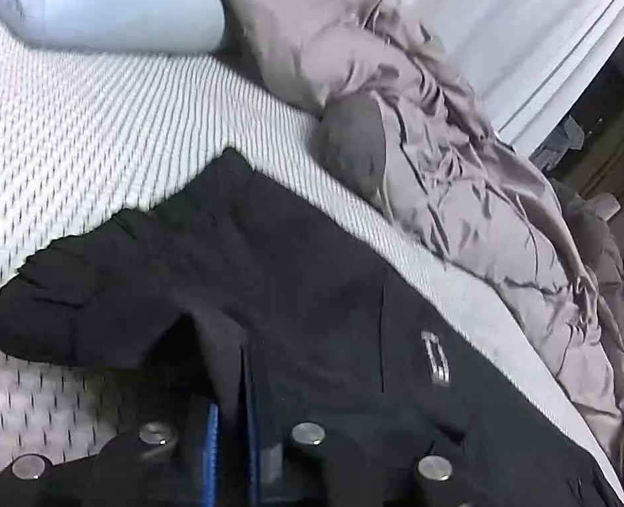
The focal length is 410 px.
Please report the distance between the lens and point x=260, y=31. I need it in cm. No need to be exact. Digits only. 56
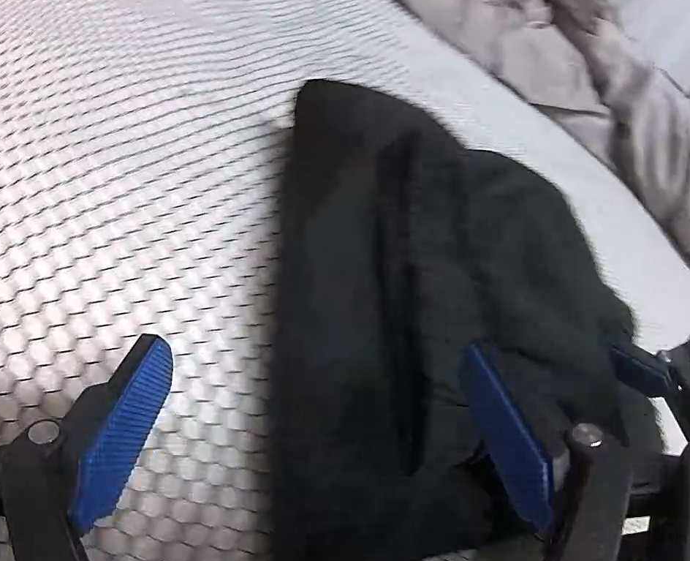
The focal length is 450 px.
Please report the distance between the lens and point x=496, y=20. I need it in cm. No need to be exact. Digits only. 55
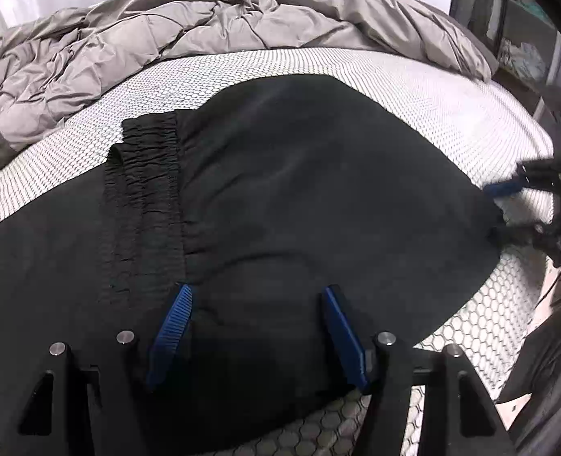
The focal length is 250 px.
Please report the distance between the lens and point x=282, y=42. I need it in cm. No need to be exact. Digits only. 45
